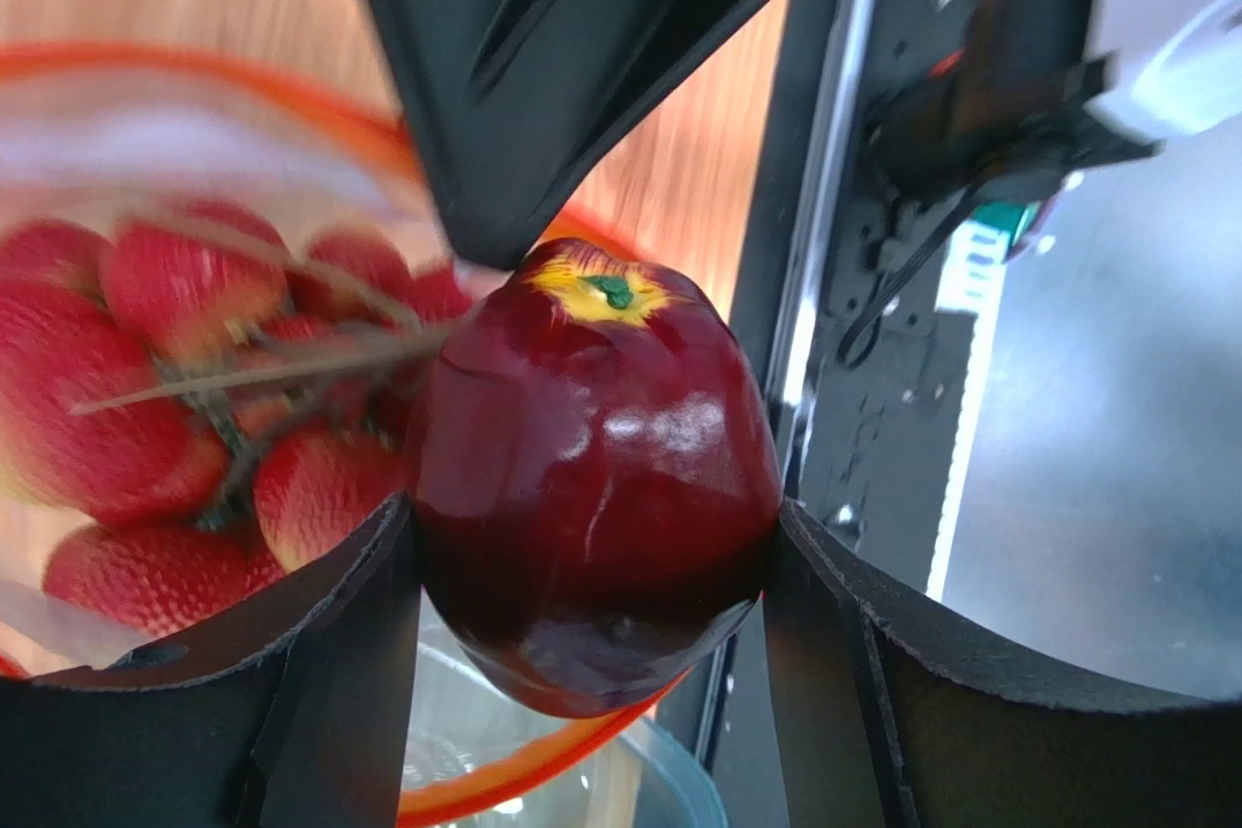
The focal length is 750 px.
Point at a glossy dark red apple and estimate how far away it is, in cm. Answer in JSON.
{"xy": [593, 494], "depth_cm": 11.1}
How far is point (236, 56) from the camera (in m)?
0.321
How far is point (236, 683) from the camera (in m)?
0.064
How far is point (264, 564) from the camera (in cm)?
18.8
